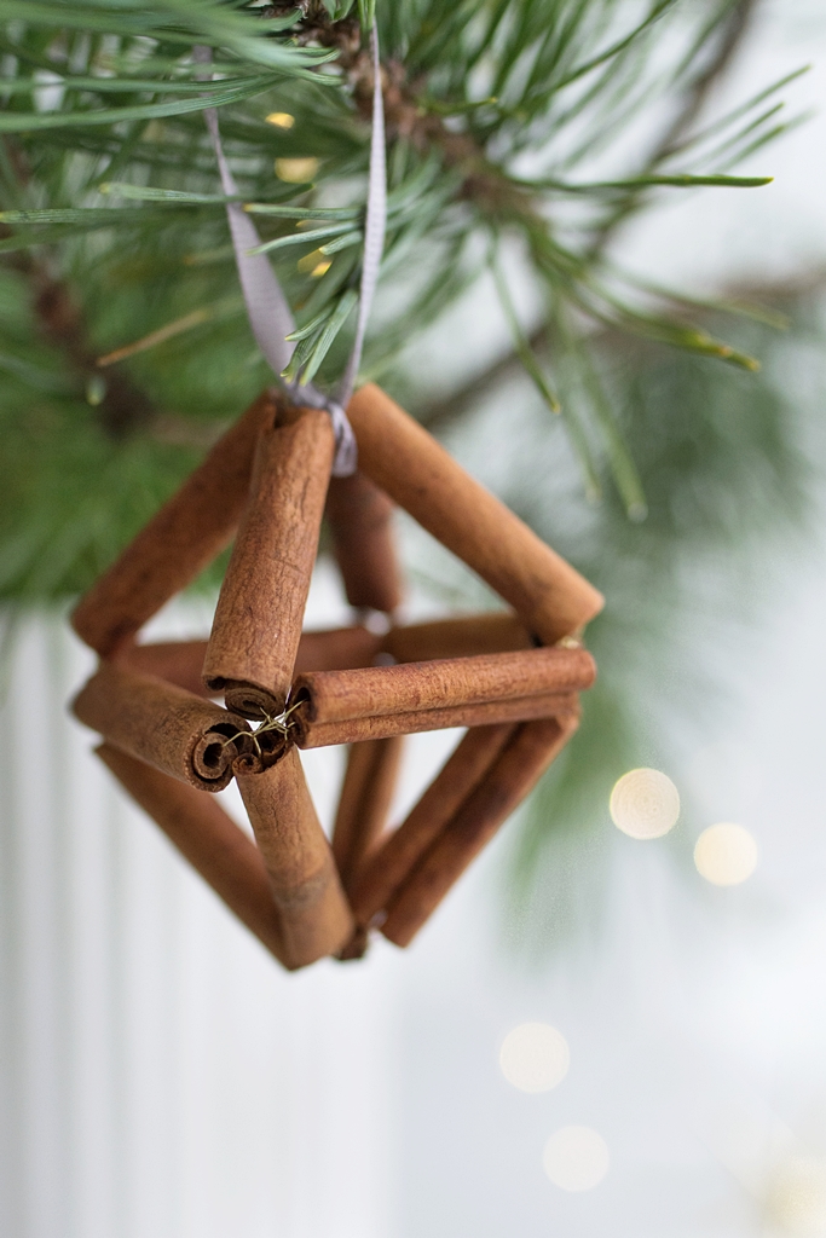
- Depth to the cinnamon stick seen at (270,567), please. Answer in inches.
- 11.0 in
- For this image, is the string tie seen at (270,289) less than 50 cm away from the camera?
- Yes
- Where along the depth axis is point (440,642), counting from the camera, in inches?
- 14.1 in
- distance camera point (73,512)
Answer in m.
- 0.460 m
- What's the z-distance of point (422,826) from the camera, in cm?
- 33.1 cm
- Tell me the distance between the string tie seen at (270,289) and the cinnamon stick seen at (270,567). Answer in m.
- 0.068 m
